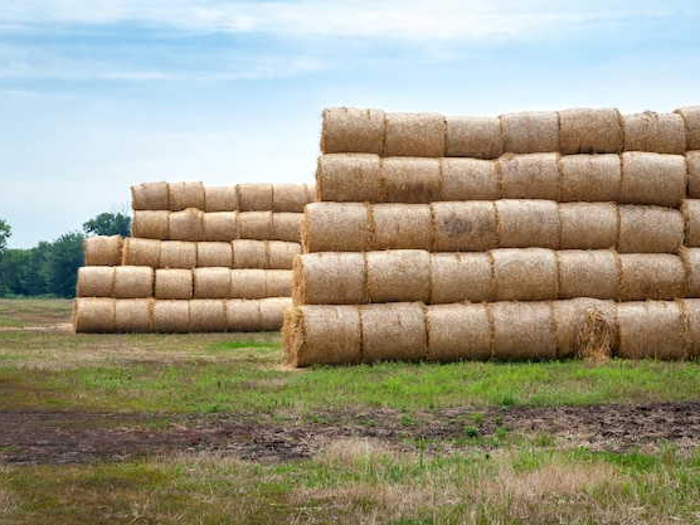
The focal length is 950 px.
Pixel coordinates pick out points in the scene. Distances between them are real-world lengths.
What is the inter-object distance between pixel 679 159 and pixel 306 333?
8.65 m

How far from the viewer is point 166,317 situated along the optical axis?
29.4 meters

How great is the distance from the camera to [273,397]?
13397 mm

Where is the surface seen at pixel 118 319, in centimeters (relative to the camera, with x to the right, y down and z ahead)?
(-713, 175, 2919)

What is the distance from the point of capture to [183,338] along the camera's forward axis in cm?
2721

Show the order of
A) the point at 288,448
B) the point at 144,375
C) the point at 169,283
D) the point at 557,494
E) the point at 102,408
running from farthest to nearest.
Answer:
the point at 169,283, the point at 144,375, the point at 102,408, the point at 288,448, the point at 557,494

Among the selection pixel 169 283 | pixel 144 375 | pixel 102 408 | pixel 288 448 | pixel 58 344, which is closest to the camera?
pixel 288 448

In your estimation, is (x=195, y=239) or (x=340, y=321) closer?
(x=340, y=321)

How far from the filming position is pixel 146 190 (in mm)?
32741

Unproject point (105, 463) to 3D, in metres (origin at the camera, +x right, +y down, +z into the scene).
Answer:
(-2.29, 1.88, 8.85)

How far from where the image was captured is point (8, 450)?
31.6 feet

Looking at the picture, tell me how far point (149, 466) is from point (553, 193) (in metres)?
12.8

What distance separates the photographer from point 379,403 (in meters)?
12.7

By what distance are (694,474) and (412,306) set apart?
10434 millimetres

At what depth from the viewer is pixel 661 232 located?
19.3m

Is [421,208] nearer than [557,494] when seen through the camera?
No

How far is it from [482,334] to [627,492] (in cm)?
1061

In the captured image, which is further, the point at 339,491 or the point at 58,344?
the point at 58,344

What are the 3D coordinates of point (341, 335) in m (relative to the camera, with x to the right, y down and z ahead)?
(-0.15, 1.36, 17.61)

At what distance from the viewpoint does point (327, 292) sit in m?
18.0

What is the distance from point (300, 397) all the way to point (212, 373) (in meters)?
3.62

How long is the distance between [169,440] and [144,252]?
2145cm

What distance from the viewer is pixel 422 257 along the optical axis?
60.3 ft
